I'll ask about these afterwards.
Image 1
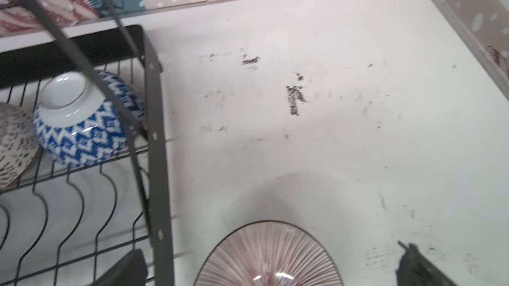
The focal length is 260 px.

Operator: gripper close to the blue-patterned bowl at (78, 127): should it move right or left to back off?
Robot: right
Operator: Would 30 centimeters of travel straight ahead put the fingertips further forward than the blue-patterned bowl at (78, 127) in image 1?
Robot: yes
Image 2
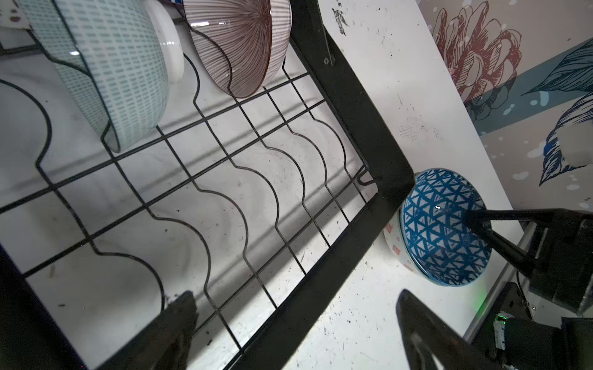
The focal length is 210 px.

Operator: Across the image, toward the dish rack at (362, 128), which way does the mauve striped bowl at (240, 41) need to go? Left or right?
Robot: right
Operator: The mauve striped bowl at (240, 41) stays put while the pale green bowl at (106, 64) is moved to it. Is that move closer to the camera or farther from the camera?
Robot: farther
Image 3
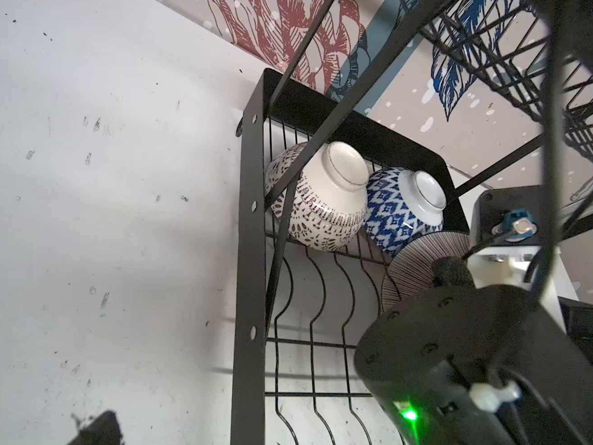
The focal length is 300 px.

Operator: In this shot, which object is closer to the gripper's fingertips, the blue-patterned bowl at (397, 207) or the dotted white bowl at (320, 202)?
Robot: the dotted white bowl
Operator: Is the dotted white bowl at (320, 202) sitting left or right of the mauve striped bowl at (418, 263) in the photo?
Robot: left
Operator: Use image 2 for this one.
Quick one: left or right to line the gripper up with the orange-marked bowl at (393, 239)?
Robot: right
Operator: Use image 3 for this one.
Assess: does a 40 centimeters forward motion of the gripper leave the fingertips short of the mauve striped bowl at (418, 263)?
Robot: no
